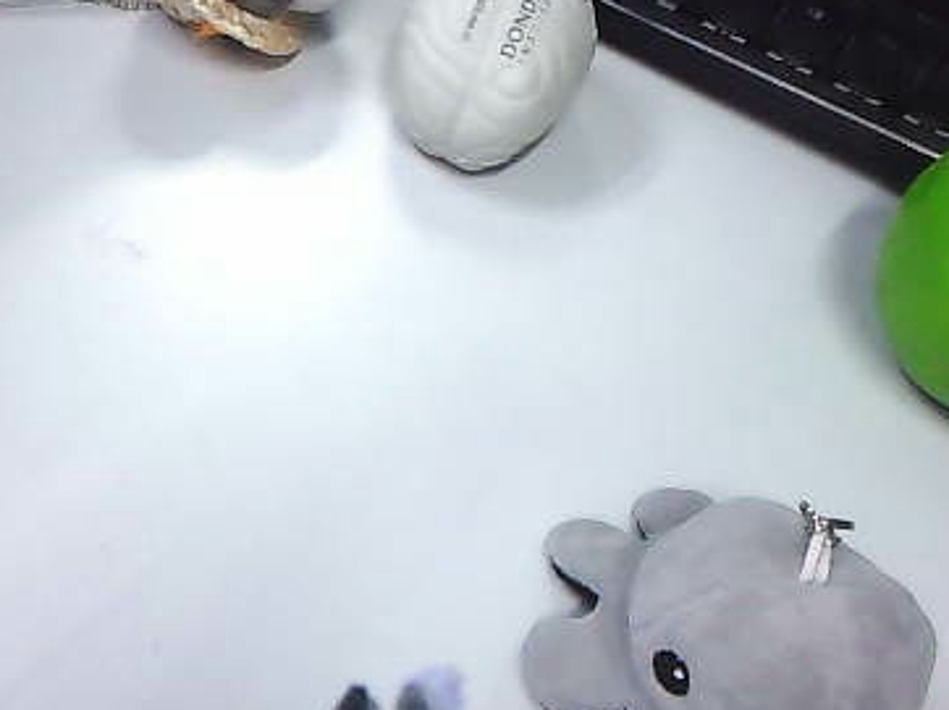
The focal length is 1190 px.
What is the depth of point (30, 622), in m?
0.25
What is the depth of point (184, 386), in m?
0.30
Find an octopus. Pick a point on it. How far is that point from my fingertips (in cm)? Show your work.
Where the fingertips would meet: pixel (380, 698), depth: about 9.6 cm
Octopus: pixel (748, 682), depth: about 22.5 cm
Ahead = object depth - fingertip depth = 22.5 - 9.6 = 12.9 cm
Right of the fingertips: about 5.7 cm
Down from the fingertips: about 4.7 cm
Straight-line distance = sqrt(ahead^2 + right^2 + down^2) = sqrt(12.9^2 + 5.7^2 + 4.7^2) = 14.9 cm
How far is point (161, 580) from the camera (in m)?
0.27
